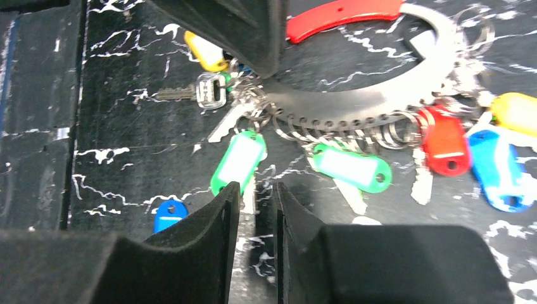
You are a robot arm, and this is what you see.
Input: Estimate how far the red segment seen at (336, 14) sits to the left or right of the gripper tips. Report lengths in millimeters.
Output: 55 millimeters to the right
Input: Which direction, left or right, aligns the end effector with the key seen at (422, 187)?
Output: Right
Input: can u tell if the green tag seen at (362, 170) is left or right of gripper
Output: Right
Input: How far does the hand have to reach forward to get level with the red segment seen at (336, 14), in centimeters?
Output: 10.8 centimeters
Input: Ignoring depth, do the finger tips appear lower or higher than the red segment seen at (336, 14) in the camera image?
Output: Lower
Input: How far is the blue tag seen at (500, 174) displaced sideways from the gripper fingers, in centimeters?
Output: 13.7 centimeters to the right
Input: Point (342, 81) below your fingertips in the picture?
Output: No
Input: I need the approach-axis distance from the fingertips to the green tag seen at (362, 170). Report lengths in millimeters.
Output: 14 millimeters
